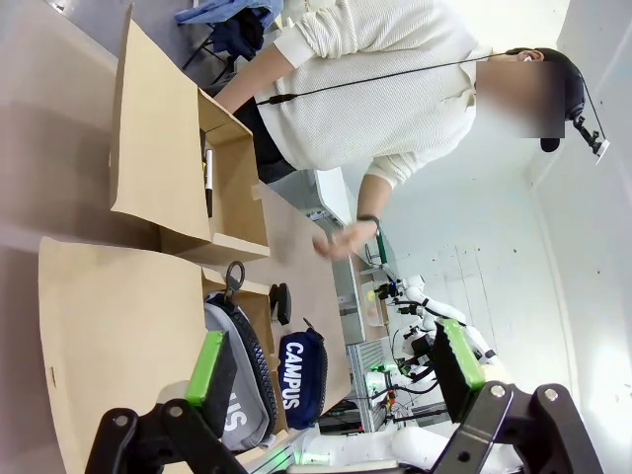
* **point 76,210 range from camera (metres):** 0.331
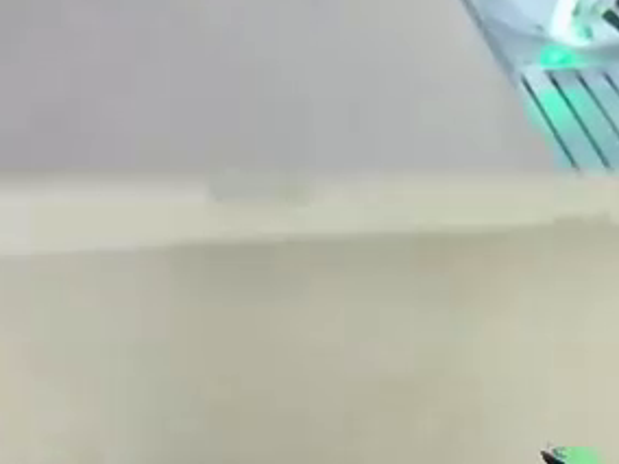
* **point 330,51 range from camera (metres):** 0.508
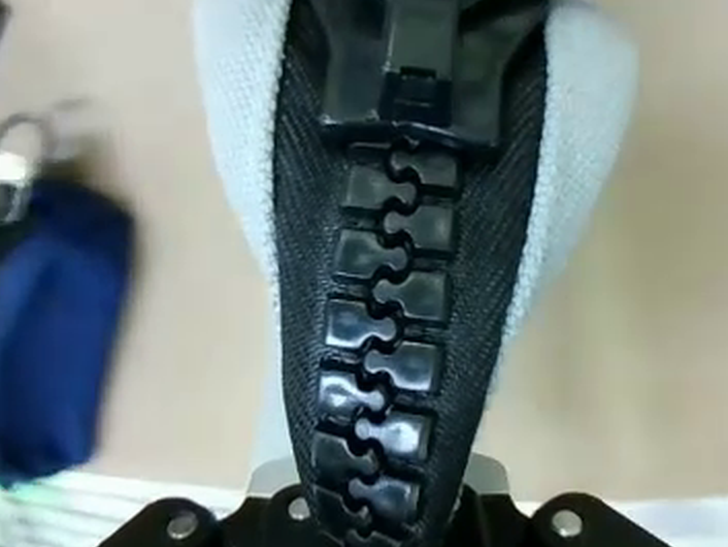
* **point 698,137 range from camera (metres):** 0.305
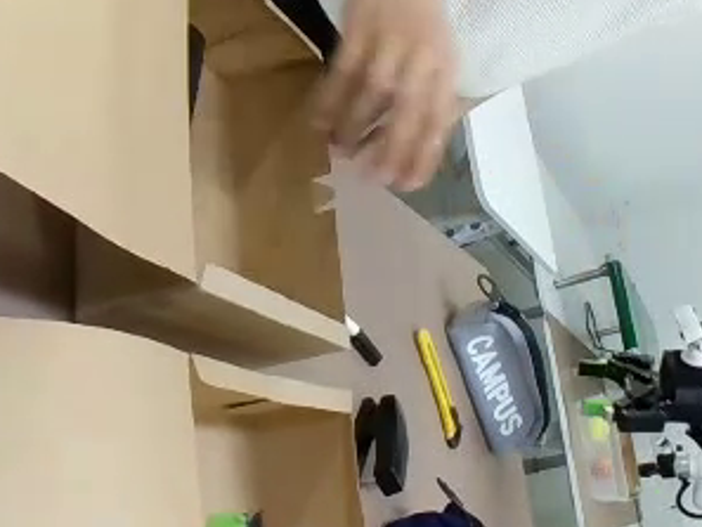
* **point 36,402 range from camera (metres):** 0.318
